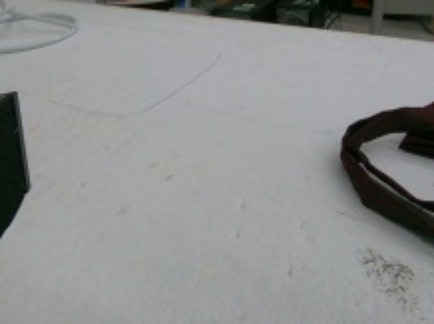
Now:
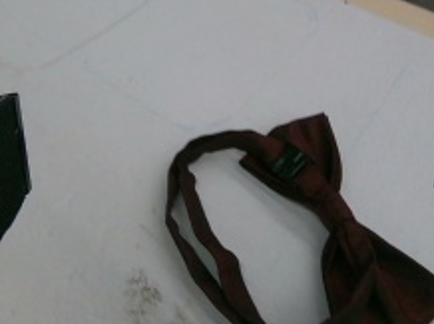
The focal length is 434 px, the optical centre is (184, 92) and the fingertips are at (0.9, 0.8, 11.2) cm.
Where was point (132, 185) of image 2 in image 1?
[303, 182]
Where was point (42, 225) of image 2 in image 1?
[223, 229]
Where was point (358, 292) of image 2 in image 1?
out of view
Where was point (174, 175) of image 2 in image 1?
[349, 153]
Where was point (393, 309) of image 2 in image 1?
out of view
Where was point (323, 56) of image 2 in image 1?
[412, 71]
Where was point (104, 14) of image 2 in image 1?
[184, 71]
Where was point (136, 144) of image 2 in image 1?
[283, 150]
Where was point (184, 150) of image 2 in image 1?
[345, 134]
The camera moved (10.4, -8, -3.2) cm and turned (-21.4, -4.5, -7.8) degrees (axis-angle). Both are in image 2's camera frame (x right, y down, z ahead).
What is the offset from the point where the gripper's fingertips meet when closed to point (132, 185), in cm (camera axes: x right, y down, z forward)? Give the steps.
Match in image 1: (303, 182)
Lens distortion: small
Without the rotation = (303, 182) rotated by (21.4, 4.5, 7.8) degrees = (336, 37)
Disparity in x = 336 - 132 = 204 px
Pixels from centre = 336 - 184 = 152 px
Depth = (focal length × move right - pixels from centre × move ahead) / disparity = (434 × 10.4 - 152 × (-3.2)) / 204 = (4513.6 - (-486.4)) / 204 = 5000 / 204 = 24.5 cm
Right of the camera = (x - centre x) × depth / focal length = (132 - 184) × 24.5 / 434 = -2.9 cm
Down from the camera = (y - centre y) × depth / focal length = (185 - 92) × 24.5 / 434 = 5.2 cm
Offset = (right, down, depth) - fingertips = (-2.9, 5.2, 24.5) - (0.9, 0.8, 11.2) = (-3.8, 4.4, 13.3) cm
Between the fingers? no
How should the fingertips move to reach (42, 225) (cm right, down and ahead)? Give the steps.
Match in image 1: (223, 229)
Lens distortion: small
Without the rotation = (223, 229) rotated by (21.4, 4.5, 7.8) degrees = (248, 70)
Disparity in x = 248 - 42 = 206 px
Pixels from centre = 248 - 184 = 64 px
Depth = (focal length × move right - pixels from centre × move ahead) / disparity = (434 × 10.4 - 64 × (-3.2)) / 206 = (4513.6 - (-204.8)) / 206 = 4718.4 / 206 = 22.9 cm
Right of the camera = (x - centre x) × depth / focal length = (42 - 184) × 22.9 / 434 = -7.5 cm
Down from the camera = (y - centre y) × depth / focal length = (225 - 92) × 22.9 / 434 = 7.0 cm
Offset = (right, down, depth) - fingertips = (-7.5, 7.0, 22.9) - (0.9, 0.8, 11.2) = (-8.4, 6.2, 11.7) cm
Between the fingers? no
